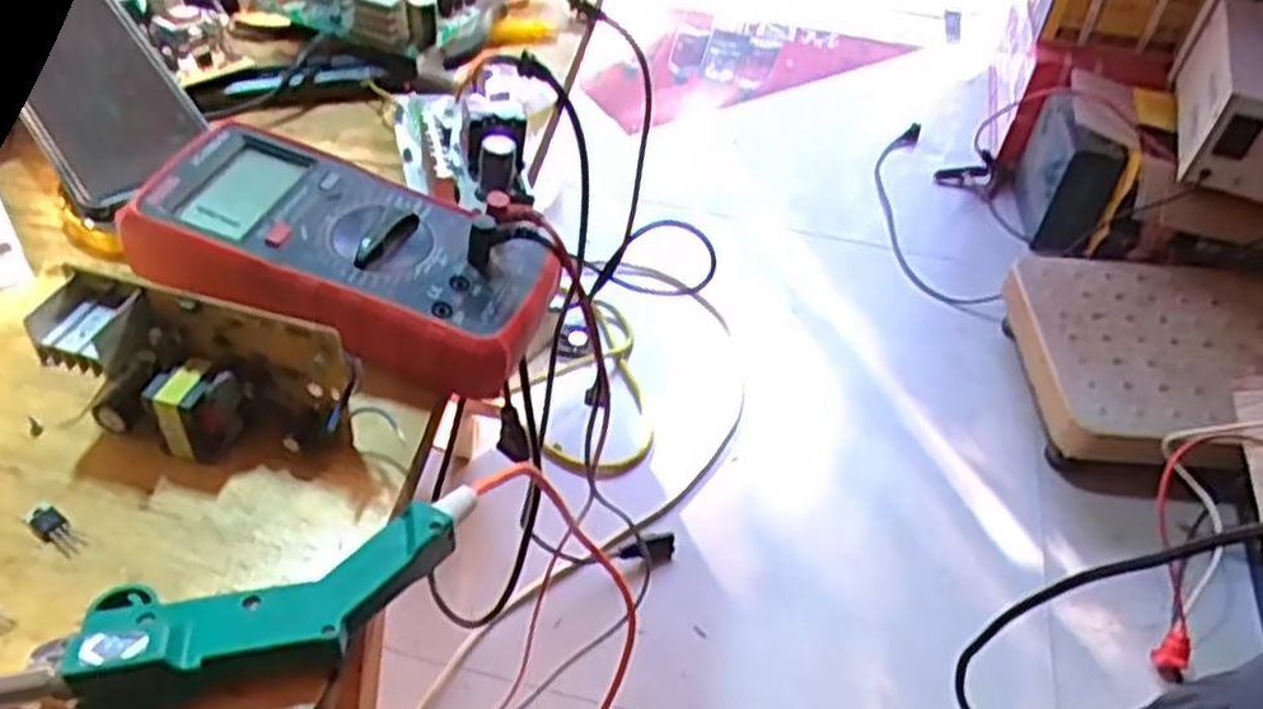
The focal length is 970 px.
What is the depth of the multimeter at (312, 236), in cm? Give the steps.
Edge pixels: (147, 180), (536, 334)
Physical span ≈ 18.9 cm
Apparent span = sqrt((536 - 147)^2 + (334 - 180)^2) = 418 px
Distance from the camera = focal length * physical span / apparent span = 970 * 18.9 / 418 = 43.9 cm
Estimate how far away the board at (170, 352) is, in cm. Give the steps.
Edge pixels: (26, 332), (348, 414)
Physical span ≈ 13.1 cm
Apparent span = sqrt((348 - 26)^2 + (414 - 332)^2) = 332 px
Distance from the camera = focal length * physical span / apparent span = 970 * 13.1 / 332 = 38.3 cm
